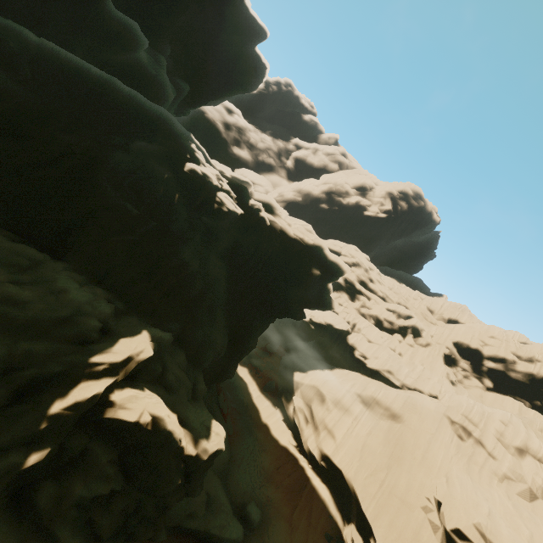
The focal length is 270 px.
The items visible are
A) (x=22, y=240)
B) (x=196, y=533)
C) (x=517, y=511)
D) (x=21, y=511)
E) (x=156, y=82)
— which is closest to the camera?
(x=21, y=511)

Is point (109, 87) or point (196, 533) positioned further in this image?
point (196, 533)

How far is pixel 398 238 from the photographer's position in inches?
2884

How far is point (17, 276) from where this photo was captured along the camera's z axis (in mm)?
10430

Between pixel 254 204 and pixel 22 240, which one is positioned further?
pixel 254 204

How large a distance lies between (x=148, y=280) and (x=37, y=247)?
541cm

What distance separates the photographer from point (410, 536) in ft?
59.8

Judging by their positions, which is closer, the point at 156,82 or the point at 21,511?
the point at 21,511

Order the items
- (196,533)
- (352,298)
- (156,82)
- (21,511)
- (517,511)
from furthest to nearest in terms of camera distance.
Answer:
(352,298), (156,82), (517,511), (196,533), (21,511)

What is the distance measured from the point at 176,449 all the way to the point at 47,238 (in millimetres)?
11761

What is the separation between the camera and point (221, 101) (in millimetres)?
46875

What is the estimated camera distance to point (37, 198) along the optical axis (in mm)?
12914

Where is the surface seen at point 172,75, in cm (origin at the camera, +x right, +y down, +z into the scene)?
(-1185, -2346, 3256)

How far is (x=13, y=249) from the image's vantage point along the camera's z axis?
1127 cm

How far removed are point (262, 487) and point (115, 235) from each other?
22454 millimetres

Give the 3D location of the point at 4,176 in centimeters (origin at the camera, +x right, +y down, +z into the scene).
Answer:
(-1202, -430, 1223)

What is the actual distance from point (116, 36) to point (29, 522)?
86.1ft

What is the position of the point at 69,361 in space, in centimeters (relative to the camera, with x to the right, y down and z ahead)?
(-688, 305, 927)

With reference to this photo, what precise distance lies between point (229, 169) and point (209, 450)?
1915cm

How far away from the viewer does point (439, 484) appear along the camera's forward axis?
19.5 meters

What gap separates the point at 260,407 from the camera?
3136 cm

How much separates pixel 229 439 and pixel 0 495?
1833 centimetres

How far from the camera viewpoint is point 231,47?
38.5 metres
